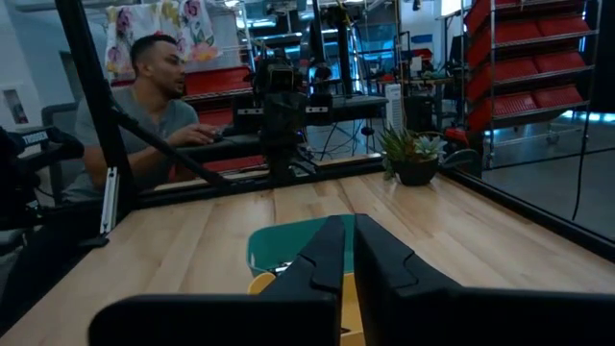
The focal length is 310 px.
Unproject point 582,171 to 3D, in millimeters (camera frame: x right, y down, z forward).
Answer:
(2422, -32, 2758)

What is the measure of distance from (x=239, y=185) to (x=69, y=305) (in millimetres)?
403

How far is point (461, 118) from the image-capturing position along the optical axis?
371.5 centimetres

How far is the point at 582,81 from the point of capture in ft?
10.669

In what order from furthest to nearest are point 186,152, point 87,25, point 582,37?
point 582,37
point 186,152
point 87,25

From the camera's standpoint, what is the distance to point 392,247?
79 mm

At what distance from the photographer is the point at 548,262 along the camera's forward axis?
376 millimetres

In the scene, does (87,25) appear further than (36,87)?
No

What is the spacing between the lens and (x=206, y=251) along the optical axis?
1.644ft

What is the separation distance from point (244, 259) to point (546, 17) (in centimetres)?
387.7

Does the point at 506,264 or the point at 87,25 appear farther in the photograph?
the point at 87,25

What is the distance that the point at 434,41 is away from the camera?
463.3cm

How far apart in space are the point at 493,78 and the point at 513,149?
2.694 feet

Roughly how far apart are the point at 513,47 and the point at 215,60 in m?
2.778

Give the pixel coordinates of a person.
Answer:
[155, 107]

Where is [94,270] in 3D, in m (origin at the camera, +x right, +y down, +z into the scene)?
(-0.335, 0.148, 0.481)

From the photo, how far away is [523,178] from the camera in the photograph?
277.8 cm

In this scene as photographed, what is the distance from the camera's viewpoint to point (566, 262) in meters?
0.372
